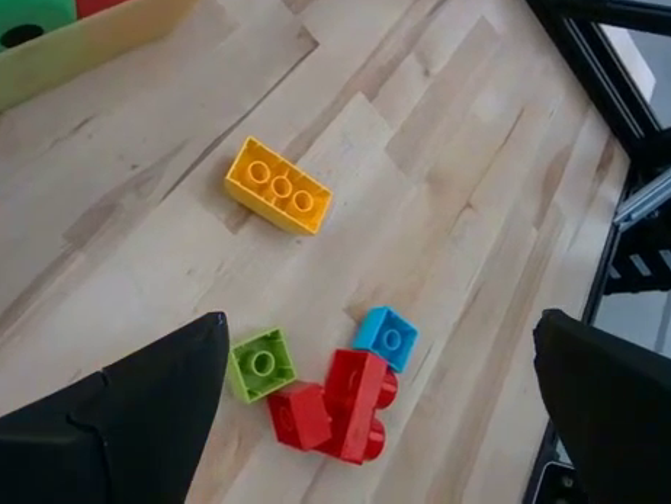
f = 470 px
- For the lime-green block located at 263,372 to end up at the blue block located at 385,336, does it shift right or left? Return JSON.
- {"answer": "right"}
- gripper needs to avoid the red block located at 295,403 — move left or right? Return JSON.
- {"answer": "right"}
